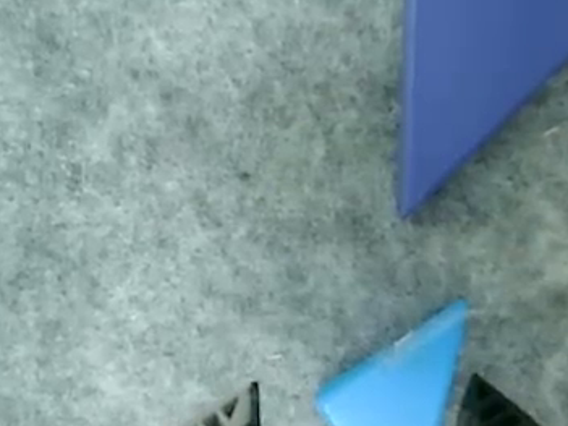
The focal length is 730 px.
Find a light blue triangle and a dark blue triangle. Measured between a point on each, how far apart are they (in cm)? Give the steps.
Light blue triangle: pixel (397, 413), depth ≈ 14.0 cm
Dark blue triangle: pixel (495, 31), depth ≈ 12.4 cm
Difference across the image ≈ 6.9 cm
Depth difference = 14.0 − 12.4 = 1.6 cm
Distance = √(difference across the image² + depth difference²) = √(6.9² + 1.6²) = 7.1 cm
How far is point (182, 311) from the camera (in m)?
0.14
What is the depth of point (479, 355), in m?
0.14
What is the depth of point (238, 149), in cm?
13.8
